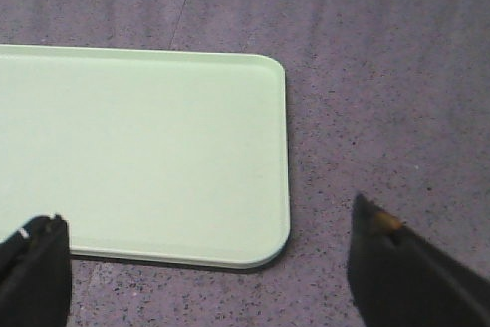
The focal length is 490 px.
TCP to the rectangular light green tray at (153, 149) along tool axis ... 11.1 inches
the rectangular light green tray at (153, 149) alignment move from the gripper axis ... left 1.6 inches, then down 4.1 inches
